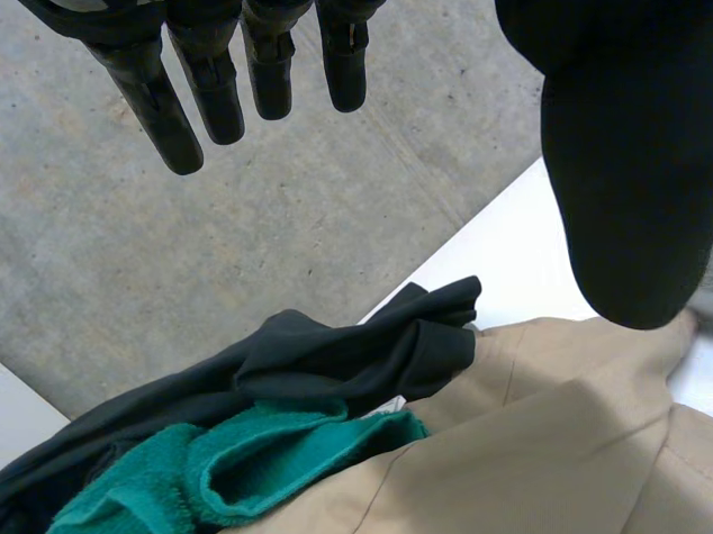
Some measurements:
Prompt: What's the depth of pixel 110,260 in this frame?
A: 92 centimeters
B: 56 centimeters
C: 34 centimeters
Response: B: 56 centimeters

Prompt: What's the depth of pixel 630,468 in this frame?
A: 11 centimeters
B: 16 centimeters
C: 23 centimeters
Response: B: 16 centimeters

Prompt: What's the depth of pixel 168,394 in this frame?
A: 32 centimeters
B: 17 centimeters
Response: A: 32 centimeters

